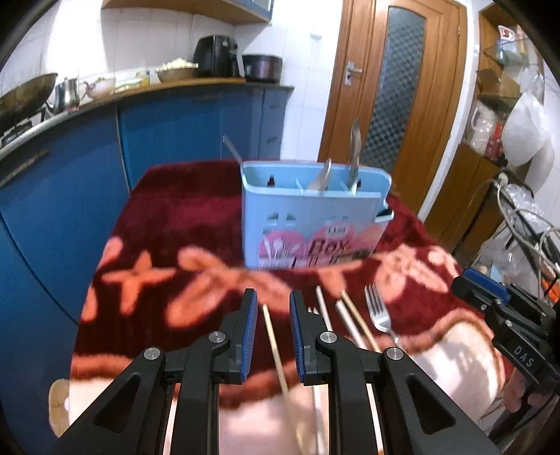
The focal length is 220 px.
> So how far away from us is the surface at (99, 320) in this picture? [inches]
Maybe 7 in.
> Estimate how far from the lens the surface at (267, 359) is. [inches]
The depth is 7 in.
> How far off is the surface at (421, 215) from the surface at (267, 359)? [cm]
The distance is about 167 cm.
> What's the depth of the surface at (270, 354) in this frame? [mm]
177 mm, roughly.
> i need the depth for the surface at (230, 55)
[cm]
Close to 81 cm.
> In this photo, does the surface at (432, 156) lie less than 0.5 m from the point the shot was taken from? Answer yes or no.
No
